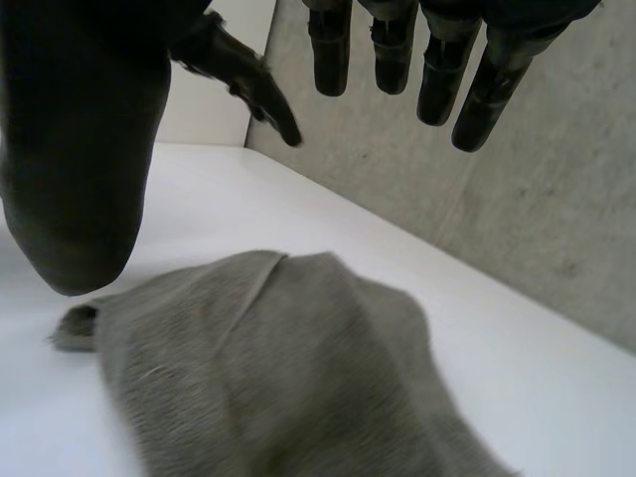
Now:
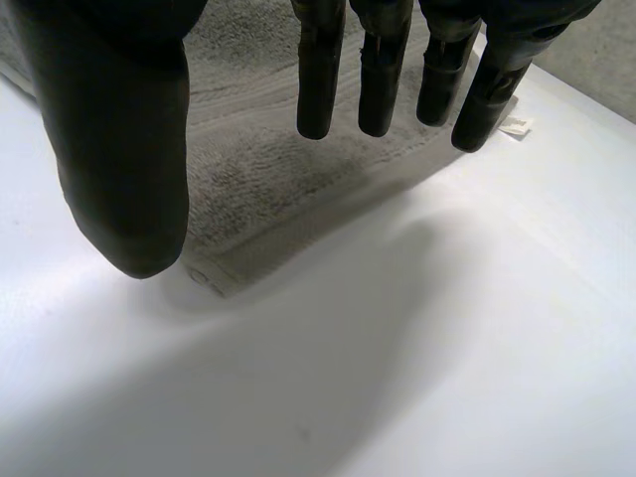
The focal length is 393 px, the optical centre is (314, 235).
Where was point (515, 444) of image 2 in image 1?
out of view
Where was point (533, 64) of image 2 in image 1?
[450, 255]
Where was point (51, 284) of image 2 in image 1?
out of view
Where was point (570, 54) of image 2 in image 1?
[481, 248]
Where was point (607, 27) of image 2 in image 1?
[505, 227]
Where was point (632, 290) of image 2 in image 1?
out of view
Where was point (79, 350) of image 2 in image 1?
out of view
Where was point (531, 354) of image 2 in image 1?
out of view
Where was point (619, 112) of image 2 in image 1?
[537, 300]
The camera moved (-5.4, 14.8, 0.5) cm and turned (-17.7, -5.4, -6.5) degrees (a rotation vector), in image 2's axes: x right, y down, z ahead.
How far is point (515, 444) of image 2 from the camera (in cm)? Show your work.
Match in image 1: out of view, so can't triangulate
Depth by eye ~ 23.0 cm
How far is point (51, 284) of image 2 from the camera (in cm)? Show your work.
Match in image 1: out of view, so can't triangulate
Depth by eye ~ 22.7 cm
